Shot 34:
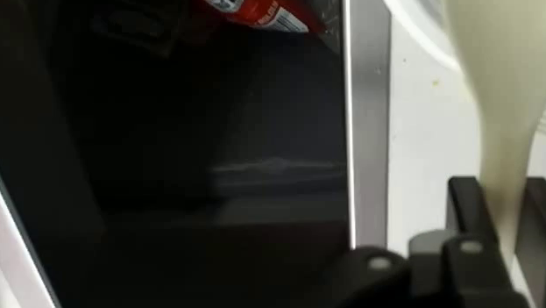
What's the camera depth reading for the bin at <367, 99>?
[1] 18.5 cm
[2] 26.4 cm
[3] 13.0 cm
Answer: [2]
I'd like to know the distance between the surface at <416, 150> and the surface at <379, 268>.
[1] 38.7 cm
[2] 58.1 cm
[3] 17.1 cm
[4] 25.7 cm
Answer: [3]
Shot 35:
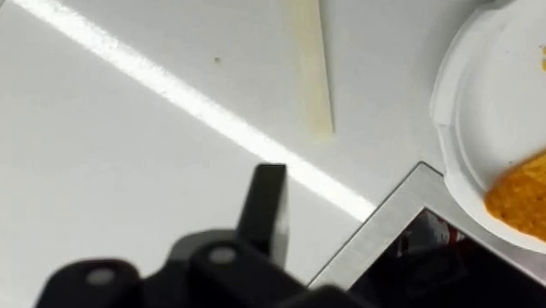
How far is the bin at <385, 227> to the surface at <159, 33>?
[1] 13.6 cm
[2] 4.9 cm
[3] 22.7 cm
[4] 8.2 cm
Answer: [1]
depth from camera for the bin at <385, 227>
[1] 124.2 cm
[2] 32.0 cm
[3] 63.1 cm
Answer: [2]
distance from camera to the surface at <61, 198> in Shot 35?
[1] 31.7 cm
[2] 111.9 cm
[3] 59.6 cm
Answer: [1]
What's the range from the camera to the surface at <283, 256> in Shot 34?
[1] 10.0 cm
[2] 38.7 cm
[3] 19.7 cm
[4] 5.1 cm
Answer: [2]
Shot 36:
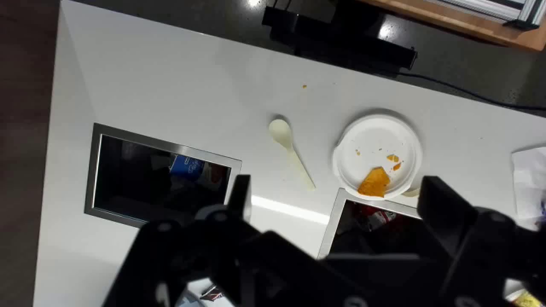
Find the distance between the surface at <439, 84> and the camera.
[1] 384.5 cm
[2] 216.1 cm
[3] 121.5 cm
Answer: [3]
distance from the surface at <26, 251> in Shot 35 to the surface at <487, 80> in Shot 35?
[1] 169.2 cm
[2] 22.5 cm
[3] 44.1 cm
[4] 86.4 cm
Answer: [2]
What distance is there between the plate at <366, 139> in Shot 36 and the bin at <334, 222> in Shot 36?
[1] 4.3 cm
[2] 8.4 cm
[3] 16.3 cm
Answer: [3]
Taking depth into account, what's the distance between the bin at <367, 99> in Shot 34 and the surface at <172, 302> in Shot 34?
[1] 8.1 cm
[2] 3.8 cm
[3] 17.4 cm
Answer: [3]
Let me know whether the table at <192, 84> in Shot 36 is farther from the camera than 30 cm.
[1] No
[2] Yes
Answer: [2]
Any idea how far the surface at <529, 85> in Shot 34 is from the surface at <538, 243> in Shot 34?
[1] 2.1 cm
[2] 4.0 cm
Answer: [2]
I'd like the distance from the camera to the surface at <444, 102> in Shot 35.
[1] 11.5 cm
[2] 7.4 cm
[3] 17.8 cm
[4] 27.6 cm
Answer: [4]
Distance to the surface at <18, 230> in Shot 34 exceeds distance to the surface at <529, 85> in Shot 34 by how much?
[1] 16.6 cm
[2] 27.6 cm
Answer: [1]
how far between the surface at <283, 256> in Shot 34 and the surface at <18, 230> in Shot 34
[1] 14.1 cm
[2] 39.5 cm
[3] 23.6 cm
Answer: [1]
